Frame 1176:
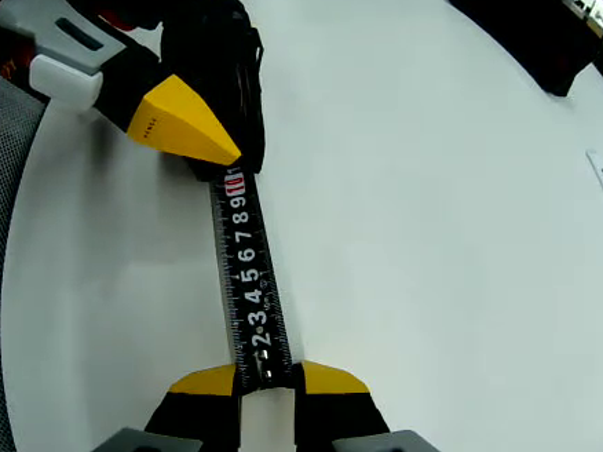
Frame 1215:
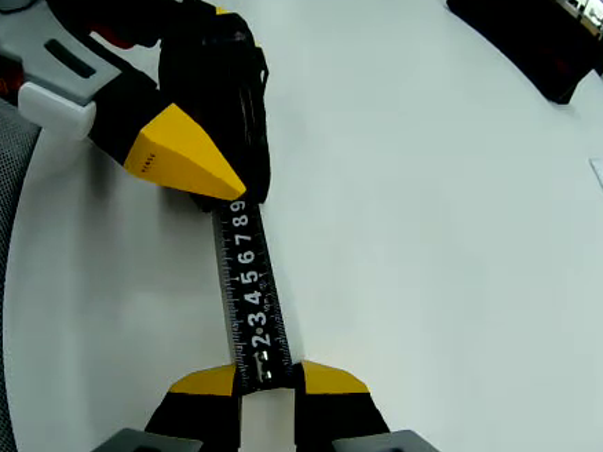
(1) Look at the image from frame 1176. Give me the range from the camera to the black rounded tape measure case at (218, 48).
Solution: Around 11.4 cm.
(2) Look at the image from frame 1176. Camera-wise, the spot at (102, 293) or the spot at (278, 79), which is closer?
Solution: The spot at (102, 293).
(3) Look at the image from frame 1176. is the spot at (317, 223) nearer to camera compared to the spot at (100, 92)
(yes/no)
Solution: No.
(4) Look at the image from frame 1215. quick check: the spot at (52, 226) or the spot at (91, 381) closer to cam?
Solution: The spot at (91, 381).
